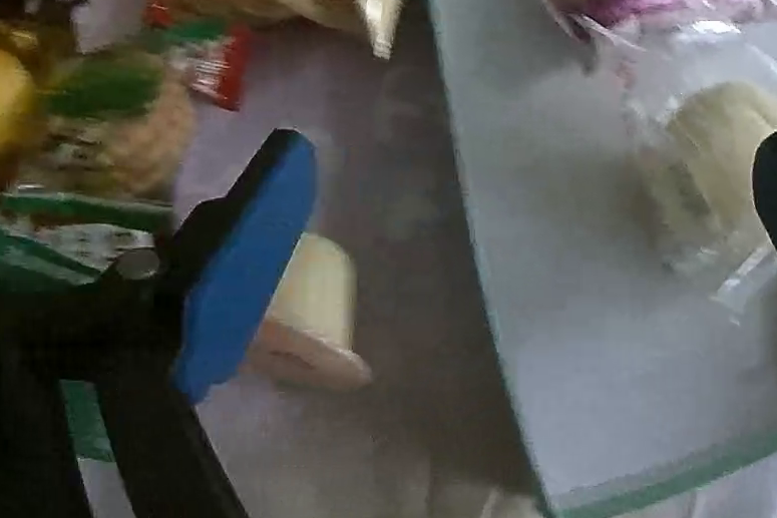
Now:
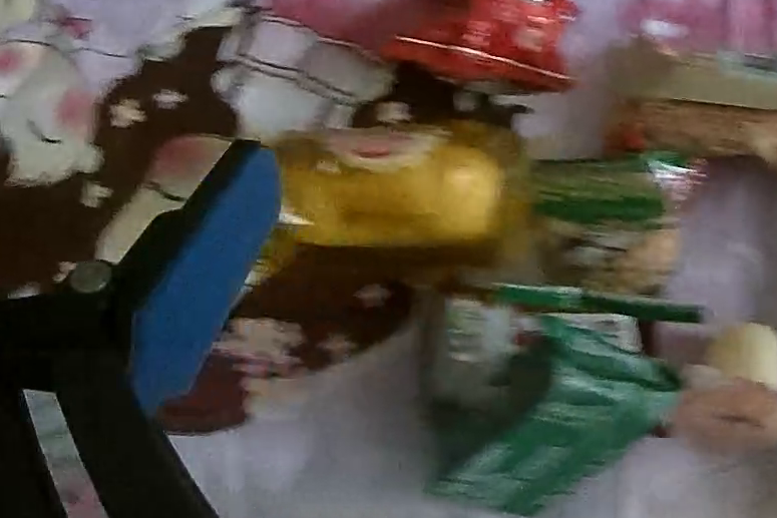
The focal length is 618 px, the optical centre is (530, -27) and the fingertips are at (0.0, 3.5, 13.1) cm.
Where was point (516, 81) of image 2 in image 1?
out of view
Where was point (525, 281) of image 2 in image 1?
[37, 189]
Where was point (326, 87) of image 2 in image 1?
out of view
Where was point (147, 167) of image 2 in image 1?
out of view
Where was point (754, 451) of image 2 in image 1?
[334, 393]
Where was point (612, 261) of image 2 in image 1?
[87, 158]
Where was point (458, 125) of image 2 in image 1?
out of view
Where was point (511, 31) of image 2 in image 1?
out of view
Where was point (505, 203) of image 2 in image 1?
[33, 106]
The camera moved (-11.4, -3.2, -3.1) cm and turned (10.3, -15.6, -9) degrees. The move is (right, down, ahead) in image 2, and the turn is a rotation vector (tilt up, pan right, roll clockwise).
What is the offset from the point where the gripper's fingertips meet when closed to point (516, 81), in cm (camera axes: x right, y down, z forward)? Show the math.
Match in image 1: out of view, so can't triangulate
Depth by eye ≈ 23.6 cm
Right of the camera = (x - centre x) · depth / focal length = (516 - 530) · 23.6 / 618 = -0.5 cm
Down from the camera = (y - centre y) · depth / focal length = (81 - (-27)) · 23.6 / 618 = 4.1 cm
From the fingertips = (right, down, depth) - fingertips = (-0.5, 4.1, 23.6) - (0.0, 3.5, 13.1) = (-0.5, 0.6, 10.5) cm
If I closed now, would that point be between the fingertips? no
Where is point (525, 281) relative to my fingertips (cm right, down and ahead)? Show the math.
Match in image 1: (37, 189)
Lens distortion: too large to triangulate
Depth by eye ≈ 18.0 cm
Right of the camera ≈ -0.1 cm
Down from the camera ≈ 9.8 cm
From the fingertips = (right, down, depth) - fingertips = (-0.1, 9.8, 18.0) - (0.0, 3.5, 13.1) = (-0.1, 6.3, 4.9) cm
If I closed now, would that point be between the fingertips? no
